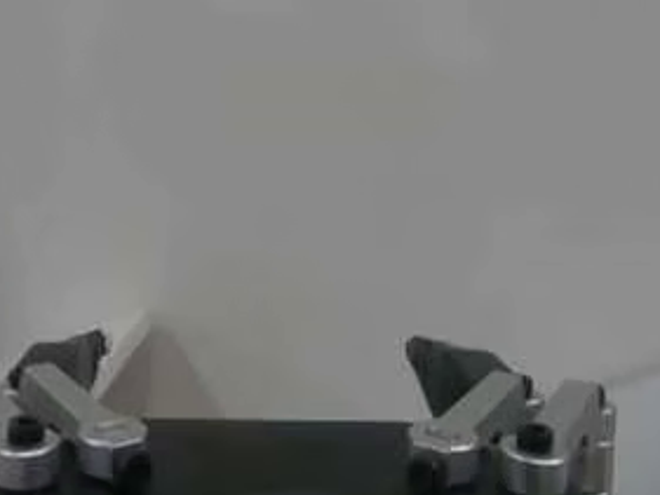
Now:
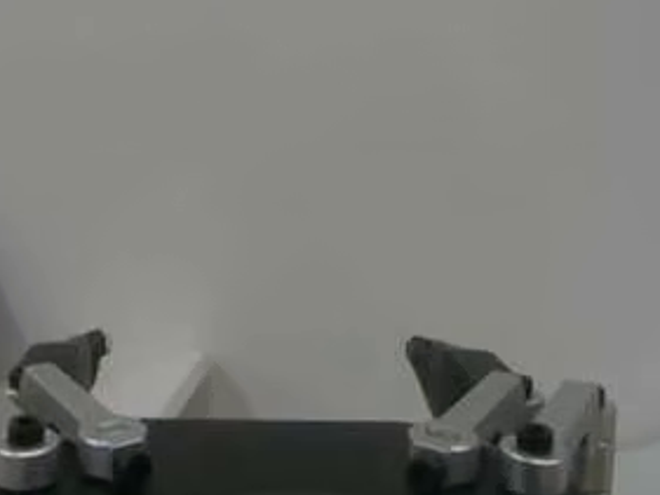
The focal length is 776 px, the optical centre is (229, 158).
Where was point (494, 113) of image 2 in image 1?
[438, 67]
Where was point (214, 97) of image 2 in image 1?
[157, 49]
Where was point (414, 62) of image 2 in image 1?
[359, 14]
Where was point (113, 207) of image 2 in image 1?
[53, 163]
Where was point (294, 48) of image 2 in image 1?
out of view
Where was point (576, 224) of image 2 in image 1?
[517, 179]
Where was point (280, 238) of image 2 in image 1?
[223, 194]
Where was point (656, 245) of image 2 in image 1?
[594, 199]
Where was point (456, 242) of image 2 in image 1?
[399, 198]
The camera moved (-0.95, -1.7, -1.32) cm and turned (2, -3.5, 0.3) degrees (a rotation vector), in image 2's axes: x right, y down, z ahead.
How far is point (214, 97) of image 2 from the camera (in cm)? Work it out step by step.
In image 1: (157, 49)
Lens distortion: small
Without the rotation = (157, 49) rotated by (-2, 3.5, -0.3) degrees = (204, 77)
Shift in y = 77 - 97 = -20 px
Pixels from centre = 77 - 158 = -81 px
Depth = (focal length * move down - pixels from centre * move ahead) / shift = (776 * (-1.7) - (-81) * (-1.32)) / (-20) = (-1319.2 - 106.92) / (-20) = -1426.12 / (-20) = 71.3 cm
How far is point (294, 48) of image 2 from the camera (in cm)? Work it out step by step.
In image 1: out of view, so can't triangulate
Depth ≈ 68.7 cm
